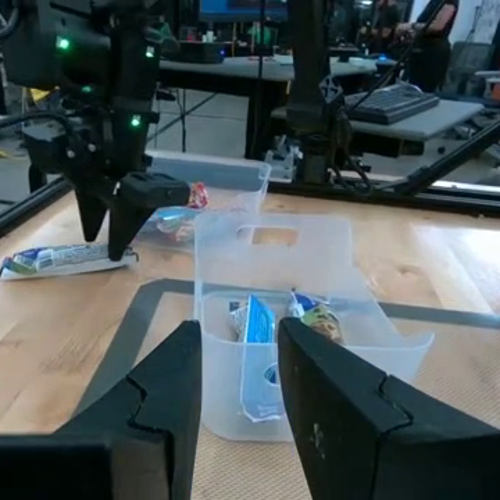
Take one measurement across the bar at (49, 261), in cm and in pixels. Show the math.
Actual span ~ 13.7 cm
Endpoints: (1, 265), (136, 254)
Apparent span = sqrt((136 - 1)**2 + (265 - 254)**2) = 135 px
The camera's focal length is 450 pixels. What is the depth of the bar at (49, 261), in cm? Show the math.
Depth = focal length * actual span / apparent span = 450 * 13.7 / 135 = 45.7 cm
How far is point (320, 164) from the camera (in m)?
0.70
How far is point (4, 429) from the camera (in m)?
0.29
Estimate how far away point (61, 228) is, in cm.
57.2
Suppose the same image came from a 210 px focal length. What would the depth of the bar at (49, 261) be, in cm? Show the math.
Depth = focal length * actual span / apparent span = 210 * 13.7 / 135 = 21.3 cm
